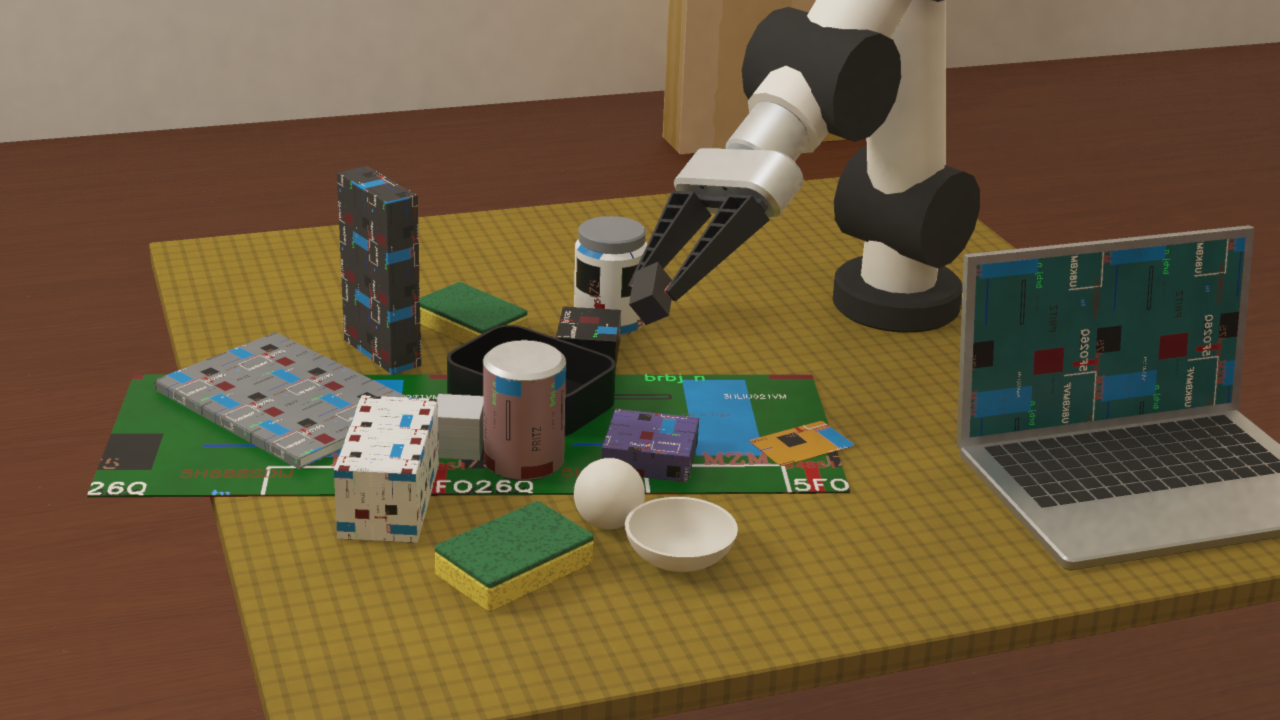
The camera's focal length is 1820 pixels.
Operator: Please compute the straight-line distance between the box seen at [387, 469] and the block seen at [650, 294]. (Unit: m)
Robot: 0.31 m.
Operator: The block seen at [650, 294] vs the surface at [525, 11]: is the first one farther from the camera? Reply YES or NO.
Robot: NO.
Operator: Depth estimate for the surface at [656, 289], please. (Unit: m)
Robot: 1.69 m.
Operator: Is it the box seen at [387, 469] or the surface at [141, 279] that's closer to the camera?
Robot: The box seen at [387, 469].
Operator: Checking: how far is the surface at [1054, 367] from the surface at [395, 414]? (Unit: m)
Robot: 0.62 m.
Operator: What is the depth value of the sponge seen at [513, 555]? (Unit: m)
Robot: 1.50 m.
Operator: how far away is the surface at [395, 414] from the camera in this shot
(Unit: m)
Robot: 1.62 m.
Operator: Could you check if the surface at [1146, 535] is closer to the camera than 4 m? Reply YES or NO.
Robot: YES.
